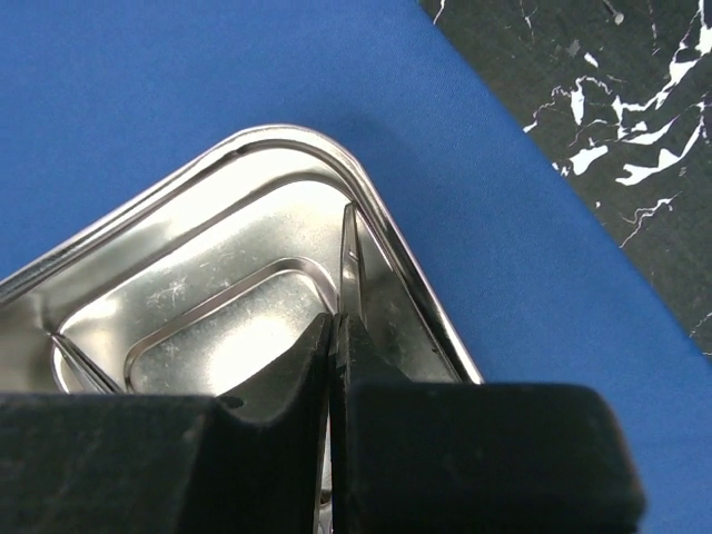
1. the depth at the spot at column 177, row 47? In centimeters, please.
Estimated at 16.6cm.
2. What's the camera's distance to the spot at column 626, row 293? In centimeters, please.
I'd say 15.7cm.
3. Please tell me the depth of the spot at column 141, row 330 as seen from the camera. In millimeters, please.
I'd say 170mm.
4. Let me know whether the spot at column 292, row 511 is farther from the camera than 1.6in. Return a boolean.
True
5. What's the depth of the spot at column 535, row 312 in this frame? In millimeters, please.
Around 160mm.
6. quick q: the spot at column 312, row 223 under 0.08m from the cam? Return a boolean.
False
